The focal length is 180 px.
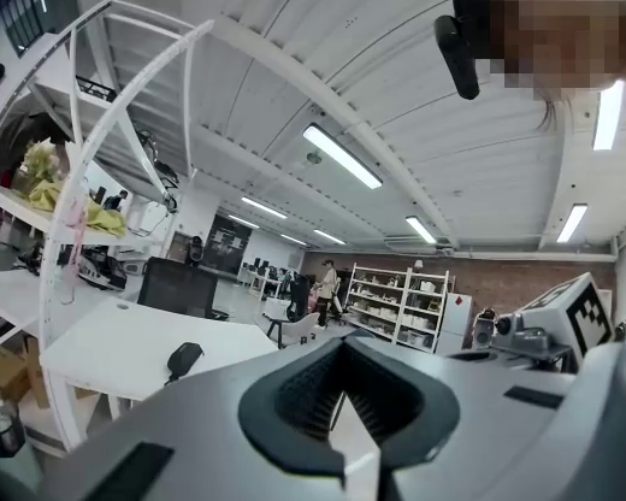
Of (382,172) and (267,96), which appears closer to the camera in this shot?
(267,96)

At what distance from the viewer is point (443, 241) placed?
11.908ft

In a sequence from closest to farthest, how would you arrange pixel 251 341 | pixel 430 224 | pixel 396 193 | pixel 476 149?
pixel 251 341 → pixel 476 149 → pixel 396 193 → pixel 430 224

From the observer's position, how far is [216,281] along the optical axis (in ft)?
4.104

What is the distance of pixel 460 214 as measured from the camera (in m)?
2.619

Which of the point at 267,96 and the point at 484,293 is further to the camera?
the point at 484,293

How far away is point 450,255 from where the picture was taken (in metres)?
3.643

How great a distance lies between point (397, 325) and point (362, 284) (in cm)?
166.6

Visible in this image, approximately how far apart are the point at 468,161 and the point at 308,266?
17.691 ft

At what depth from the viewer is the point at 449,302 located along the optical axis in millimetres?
3131

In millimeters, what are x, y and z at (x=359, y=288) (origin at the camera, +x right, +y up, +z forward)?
(1380, -1152, 5296)

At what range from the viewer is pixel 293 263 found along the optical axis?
597.4 centimetres

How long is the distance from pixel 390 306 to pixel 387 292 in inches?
16.08

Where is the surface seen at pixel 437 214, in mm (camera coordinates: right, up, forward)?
(2183, 635, 2742)

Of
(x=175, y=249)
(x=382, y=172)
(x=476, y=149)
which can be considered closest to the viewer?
(x=476, y=149)

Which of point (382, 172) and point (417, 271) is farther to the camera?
point (417, 271)

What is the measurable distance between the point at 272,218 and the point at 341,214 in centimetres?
237.9

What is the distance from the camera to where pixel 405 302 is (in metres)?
3.961

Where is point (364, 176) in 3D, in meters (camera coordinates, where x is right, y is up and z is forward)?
(0.624, 0.930, 2.116)

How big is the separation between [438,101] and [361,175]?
1184 mm

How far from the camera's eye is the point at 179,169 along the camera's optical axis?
178.4 centimetres

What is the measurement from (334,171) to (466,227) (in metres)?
2.824

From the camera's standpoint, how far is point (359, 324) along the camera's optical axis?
4.901m
